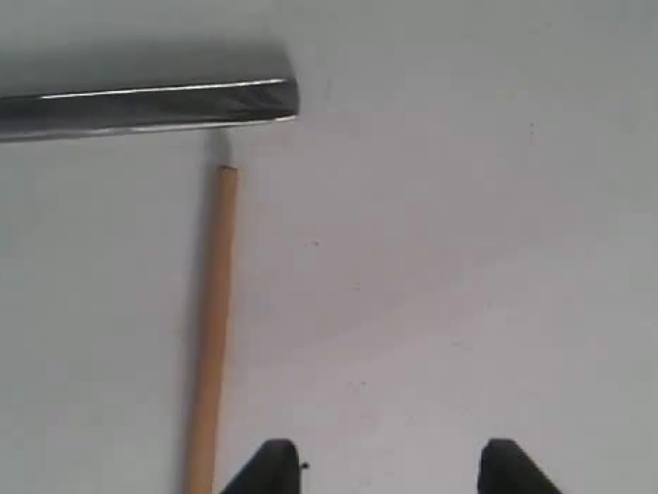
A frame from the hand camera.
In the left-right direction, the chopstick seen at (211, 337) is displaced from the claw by 1.7 inches to the left.
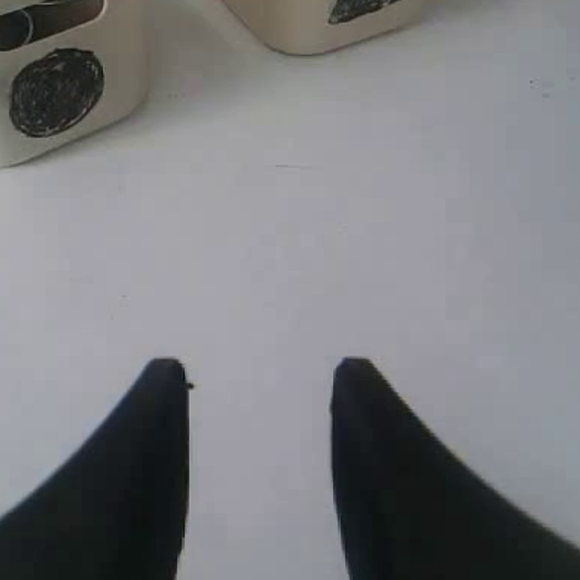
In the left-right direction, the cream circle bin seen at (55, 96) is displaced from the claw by 5.0 inches to the left.
